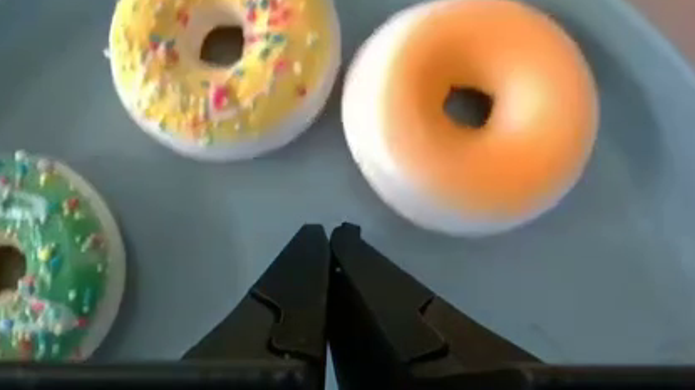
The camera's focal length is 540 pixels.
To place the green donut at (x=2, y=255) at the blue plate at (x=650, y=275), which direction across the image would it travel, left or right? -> right
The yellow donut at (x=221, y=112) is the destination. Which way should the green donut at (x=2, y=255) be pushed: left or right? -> right
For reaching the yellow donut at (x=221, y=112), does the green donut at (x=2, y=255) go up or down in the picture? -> up
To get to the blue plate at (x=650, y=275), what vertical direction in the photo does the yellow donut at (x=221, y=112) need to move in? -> down
